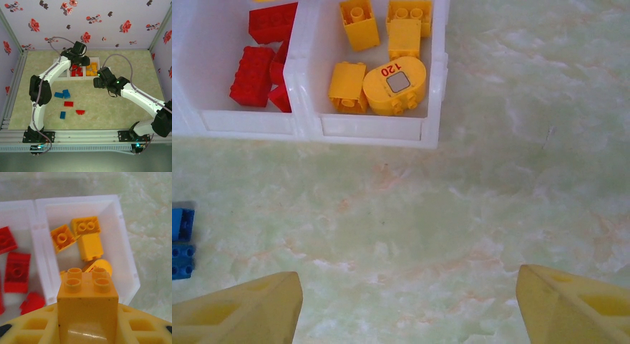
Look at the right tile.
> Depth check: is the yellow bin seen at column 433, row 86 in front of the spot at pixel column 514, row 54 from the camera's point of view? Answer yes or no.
yes
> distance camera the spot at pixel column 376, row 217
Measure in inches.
Depth: 10.6 inches.
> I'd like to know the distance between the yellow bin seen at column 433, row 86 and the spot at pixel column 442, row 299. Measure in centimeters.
Roughly 18.2 centimeters in a straight line.
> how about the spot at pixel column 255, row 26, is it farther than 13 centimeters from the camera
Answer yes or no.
yes
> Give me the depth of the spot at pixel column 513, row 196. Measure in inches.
Estimated at 10.3 inches.
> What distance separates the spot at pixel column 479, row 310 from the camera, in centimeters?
Looks like 24.0 centimeters.
